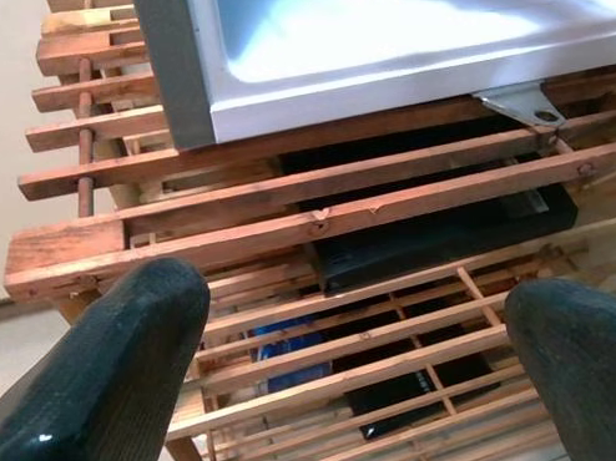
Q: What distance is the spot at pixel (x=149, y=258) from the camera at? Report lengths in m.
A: 0.24
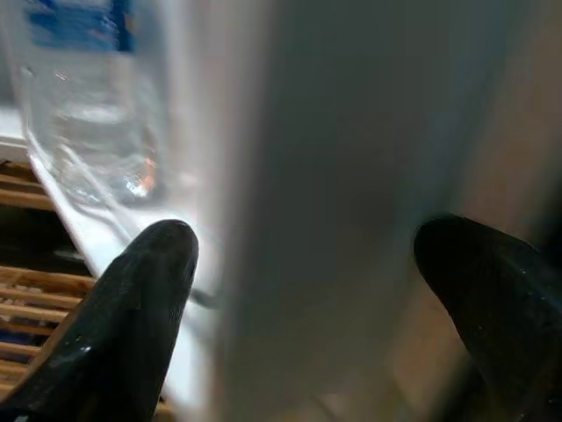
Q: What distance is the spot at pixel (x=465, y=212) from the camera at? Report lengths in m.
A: 0.09
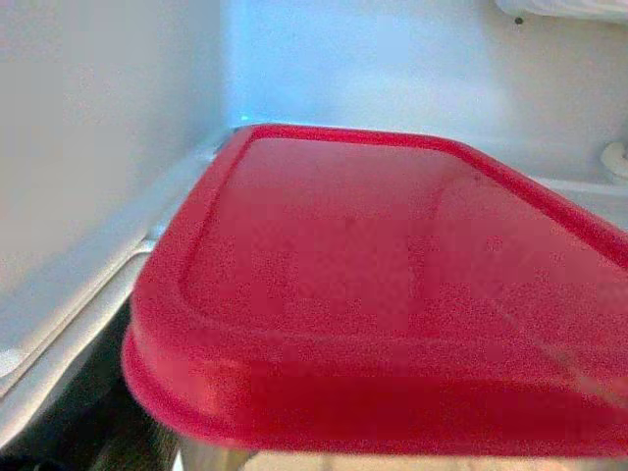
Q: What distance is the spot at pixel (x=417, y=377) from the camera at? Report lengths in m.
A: 0.07
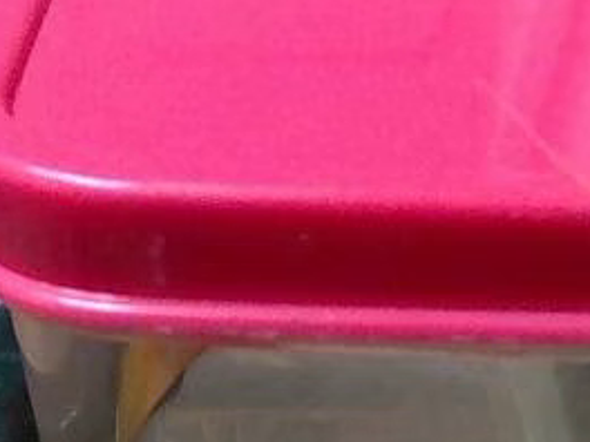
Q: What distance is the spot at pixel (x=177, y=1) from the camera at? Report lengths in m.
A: 0.07
